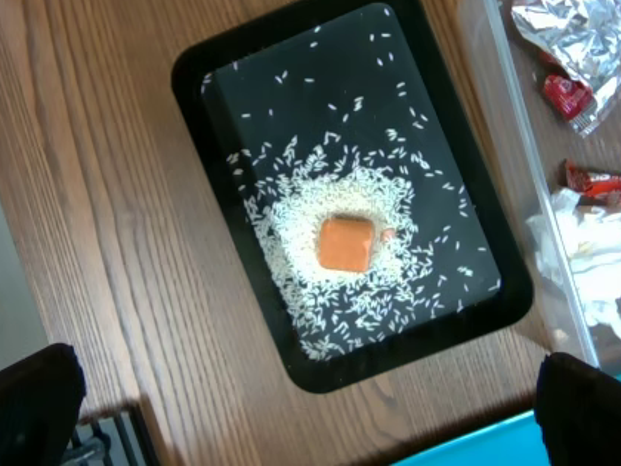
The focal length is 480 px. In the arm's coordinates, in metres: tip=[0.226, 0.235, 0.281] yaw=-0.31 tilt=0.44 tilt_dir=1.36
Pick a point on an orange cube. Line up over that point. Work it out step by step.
Orange cube: at (346, 237)
Spot straight below the gripper: (324, 240)
Error right in the image ≈ 0.016 m
Error up in the image ≈ 0.003 m
Image right, in the arm's axes = (cos(yaw), sin(yaw)) = (cos(-0.31), sin(-0.31)) = (0.952, -0.305)
Image up, in the arm's axes = (-sin(yaw), cos(yaw)) = (0.305, 0.952)
Move = error right * image right + error up * image up = 0.016 * (0.952, -0.305) + 0.003 * (0.305, 0.952) = (0.016, -0.002) m
New position = tip + move = (0.226, 0.235) + (0.016, -0.002) = (0.242, 0.233) m
Length of the move = sqrt(0.016^2 + (-0.002)^2) = 0.016 m
Lined up before the move (within 0.02 m)? 0.016 < 0.02, so yes
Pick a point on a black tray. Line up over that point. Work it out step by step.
Black tray: at (222, 127)
Spot straight below the gripper: (324, 240)
Error right in the image ≈ -0.083 m
Error up in the image ≈ 0.087 m
Image right, in the arm's axes = (cos(yaw), sin(yaw)) = (cos(-0.31), sin(-0.31)) = (0.952, -0.305)
Image up, in the arm's axes = (-sin(yaw), cos(yaw)) = (0.305, 0.952)
Move = error right * image right + error up * image up = -0.083 * (0.952, -0.305) + 0.087 * (0.305, 0.952) = (-0.052, 0.108) m
New position = tip + move = (0.226, 0.235) + (-0.052, 0.108) = (0.174, 0.343) m
Length of the move = sqrt((-0.052)^2 + 0.108^2) = 0.120 m
Lined up before the move (within 0.02 m)? 0.120 >= 0.02, so no
